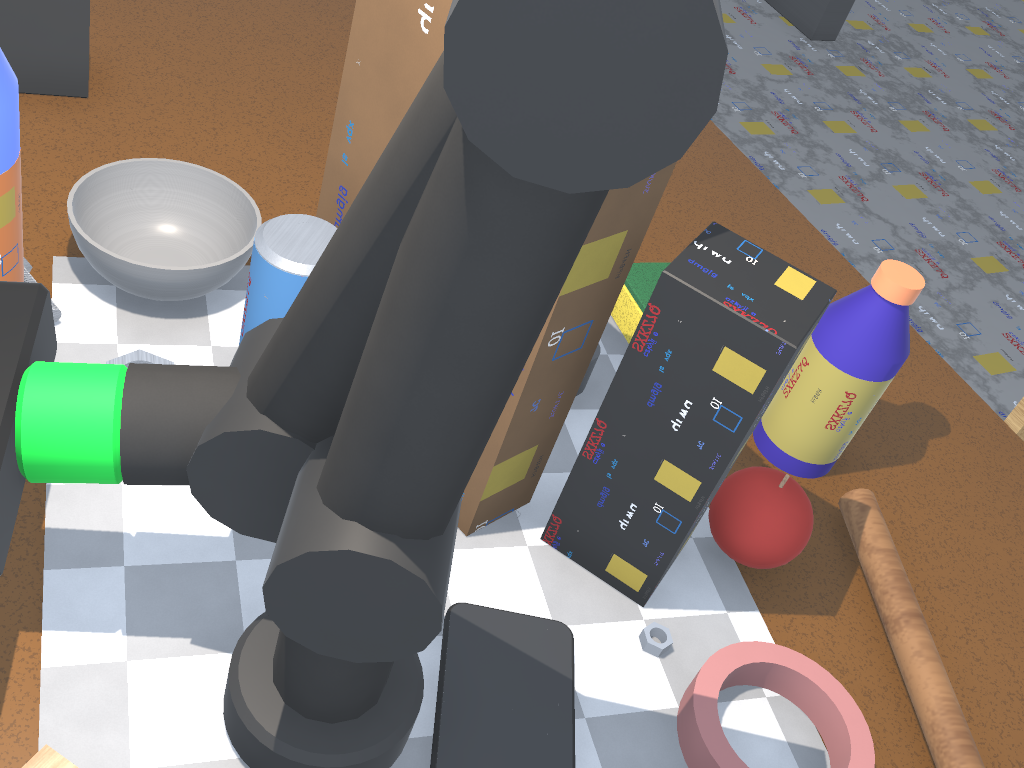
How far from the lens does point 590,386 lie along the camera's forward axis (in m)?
0.78

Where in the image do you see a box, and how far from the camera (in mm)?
(683, 406), 562 mm

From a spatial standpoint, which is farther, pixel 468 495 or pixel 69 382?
pixel 468 495

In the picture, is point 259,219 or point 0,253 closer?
point 0,253

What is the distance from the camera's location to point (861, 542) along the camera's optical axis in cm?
71.6

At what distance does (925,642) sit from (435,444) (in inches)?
16.11

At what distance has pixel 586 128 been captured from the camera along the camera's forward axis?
283mm

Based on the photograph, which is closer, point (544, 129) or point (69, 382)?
point (544, 129)

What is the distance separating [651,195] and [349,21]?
0.67 m

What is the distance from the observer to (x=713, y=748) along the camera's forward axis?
1.843 ft

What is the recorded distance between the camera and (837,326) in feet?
2.33

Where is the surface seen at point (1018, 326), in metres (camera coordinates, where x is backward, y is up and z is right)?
(-2.455, 0.129, 1.132)

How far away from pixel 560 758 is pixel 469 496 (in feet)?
0.51

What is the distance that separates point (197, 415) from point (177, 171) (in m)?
0.34

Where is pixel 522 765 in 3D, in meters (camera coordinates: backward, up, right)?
(-0.543, -0.189, 0.005)

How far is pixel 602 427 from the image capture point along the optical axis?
1.956 ft

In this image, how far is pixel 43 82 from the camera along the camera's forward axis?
0.85m

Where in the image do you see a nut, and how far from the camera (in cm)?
[659, 634], 63.2 cm

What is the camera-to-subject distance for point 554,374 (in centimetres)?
58.4
